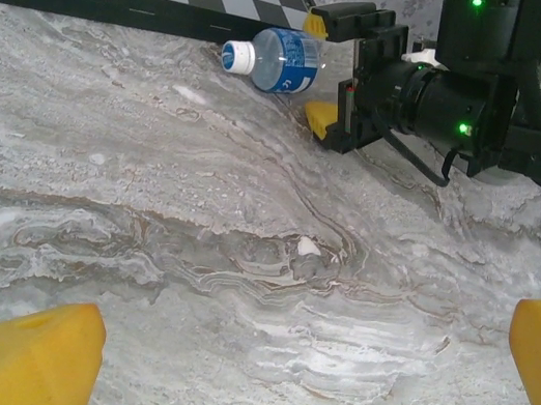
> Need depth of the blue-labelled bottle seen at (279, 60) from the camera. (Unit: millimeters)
about 392 mm
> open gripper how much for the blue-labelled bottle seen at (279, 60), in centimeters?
about 6.2 cm
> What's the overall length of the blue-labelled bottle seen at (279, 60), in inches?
about 3.8 in
